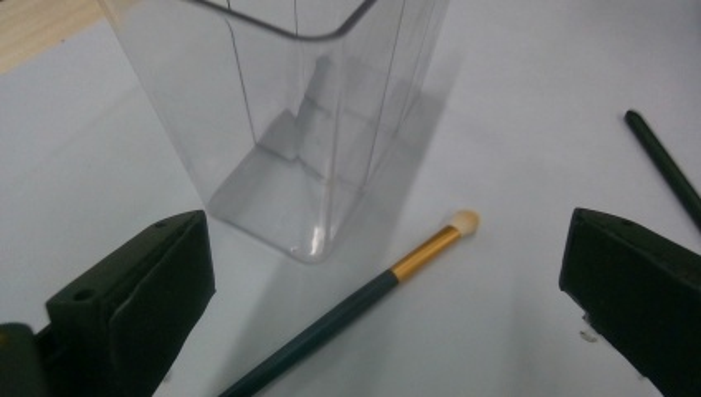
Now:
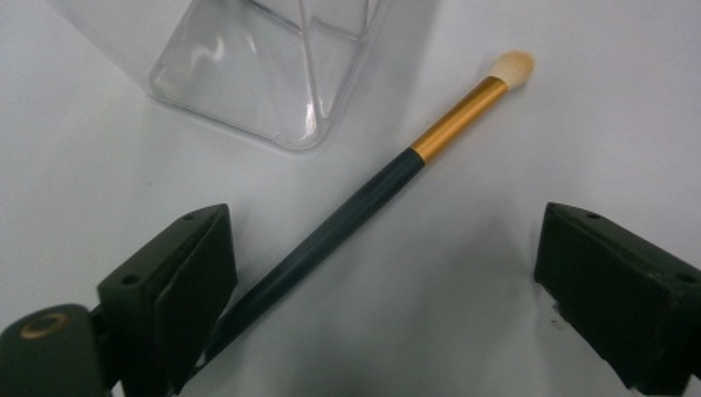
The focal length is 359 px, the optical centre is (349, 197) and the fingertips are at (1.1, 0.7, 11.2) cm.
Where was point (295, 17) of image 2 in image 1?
[323, 172]
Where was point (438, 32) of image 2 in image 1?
[415, 191]
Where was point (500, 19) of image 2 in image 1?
[458, 186]
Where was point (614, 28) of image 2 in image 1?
[536, 201]
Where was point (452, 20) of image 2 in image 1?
[425, 184]
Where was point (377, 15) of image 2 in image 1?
[374, 176]
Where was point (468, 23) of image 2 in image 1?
[436, 187]
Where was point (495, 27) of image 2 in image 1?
[454, 191]
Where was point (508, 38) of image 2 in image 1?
[463, 200]
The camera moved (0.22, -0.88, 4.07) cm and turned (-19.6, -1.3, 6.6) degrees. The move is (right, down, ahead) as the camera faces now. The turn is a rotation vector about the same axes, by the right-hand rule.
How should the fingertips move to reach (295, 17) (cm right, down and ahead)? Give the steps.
In image 1: (323, 172)
Lens distortion: small
With the camera's turn undone = (323, 172) rotated by (19.6, 1.3, -6.6) degrees = (319, 44)
Disparity in y = 44 - 17 = 27 px
Pixels from centre = 44 - 197 = -153 px
Depth = (focal length * move down - pixels from centre * move ahead) / disparity = (359 * (-0.88) - (-153) * 4.07) / 27 = (-315.92 - (-622.71)) / 27 = 306.79 / 27 = 11.4 cm
Right of the camera = (x - centre x) * depth / focal length = (295 - 349) * 11.4 / 359 = -1.7 cm
Down from the camera = (y - centre y) * depth / focal length = (17 - 197) * 11.4 / 359 = -5.7 cm
Offset = (right, down, depth) - fingertips = (-1.7, -5.7, 11.4) - (1.1, 0.7, 11.2) = (-2.8, -6.4, 0.2) cm
Between the fingers? no
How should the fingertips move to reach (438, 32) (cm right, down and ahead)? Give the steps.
In image 1: (415, 191)
Lens distortion: small, but the shift is too small to rely on once the turn is undone
Estimated depth: about 11.8 cm
Right of the camera = (x - centre x) * depth / focal length = (438 - 349) * 11.8 / 359 = 2.9 cm
Down from the camera = (y - centre y) * depth / focal length = (32 - 197) * 11.8 / 359 = -5.4 cm
Offset = (right, down, depth) - fingertips = (2.9, -5.4, 11.8) - (1.1, 0.7, 11.2) = (1.8, -6.1, 0.6) cm
Between the fingers? no
